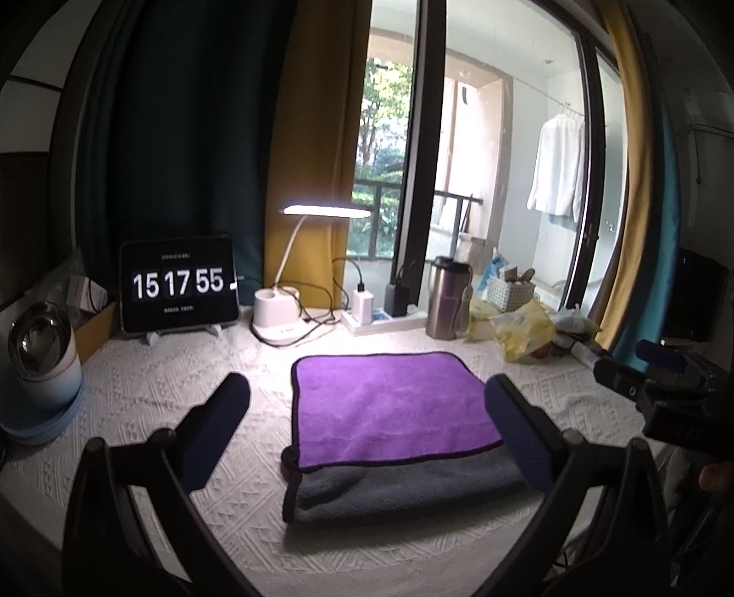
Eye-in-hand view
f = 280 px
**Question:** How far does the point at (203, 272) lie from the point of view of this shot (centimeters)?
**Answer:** Its depth is about 48.4 centimeters.

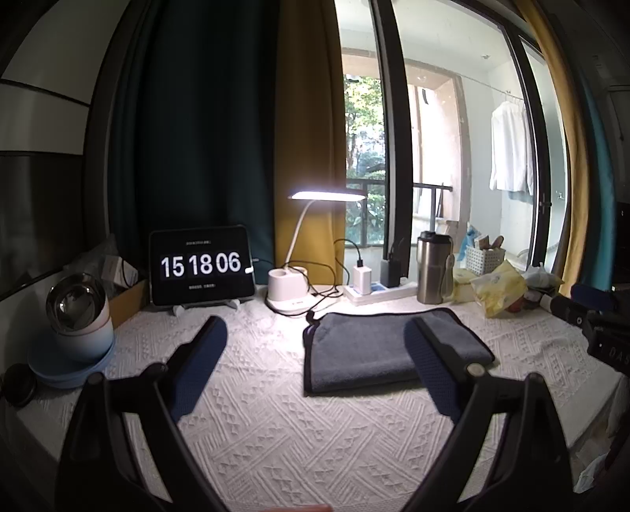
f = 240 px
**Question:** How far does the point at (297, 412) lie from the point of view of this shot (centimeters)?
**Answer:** Its depth is about 23.9 centimeters.

